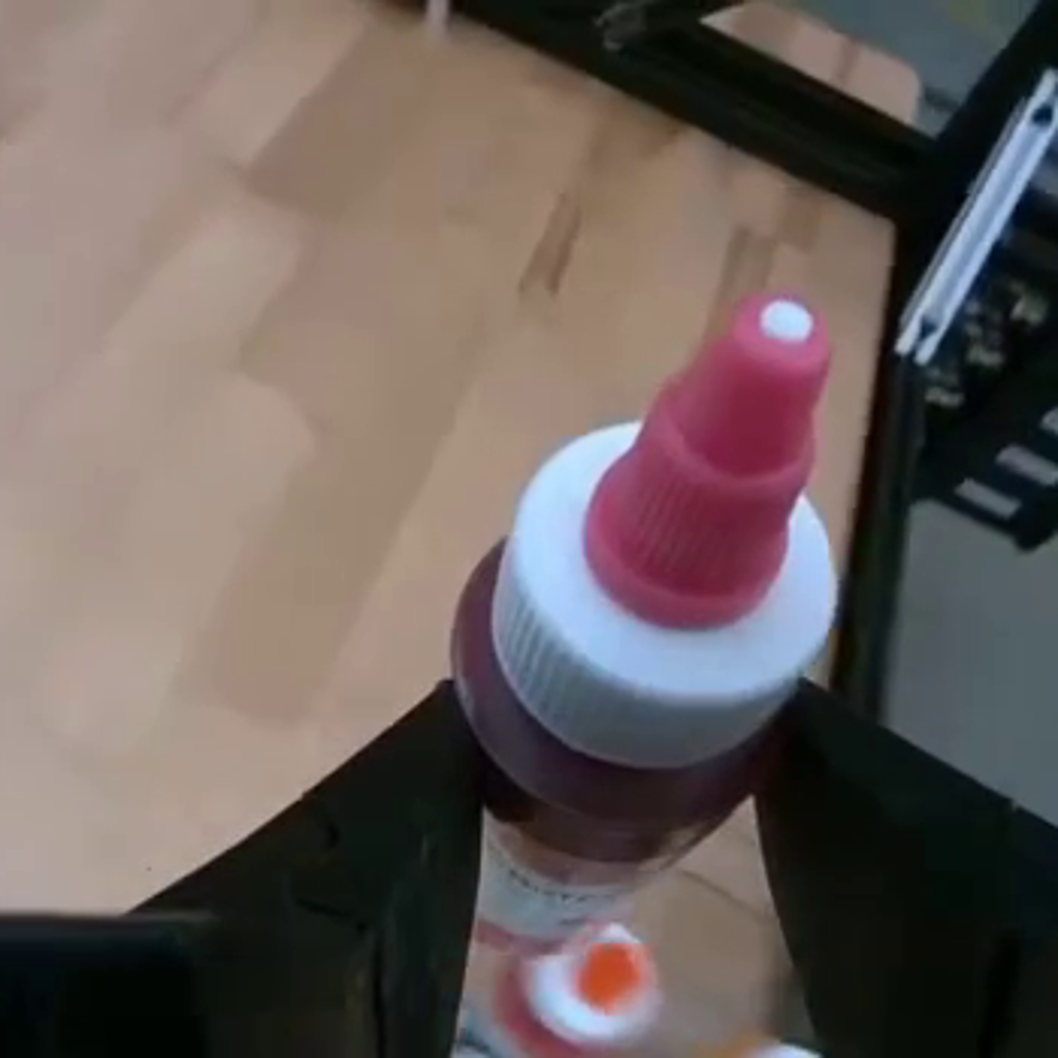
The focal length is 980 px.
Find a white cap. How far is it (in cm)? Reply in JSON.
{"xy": [593, 996], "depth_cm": 22.5}
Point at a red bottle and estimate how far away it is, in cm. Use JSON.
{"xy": [648, 603], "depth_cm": 7.9}
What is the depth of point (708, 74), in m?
0.583
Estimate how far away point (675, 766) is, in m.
0.086
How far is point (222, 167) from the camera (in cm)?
46.0
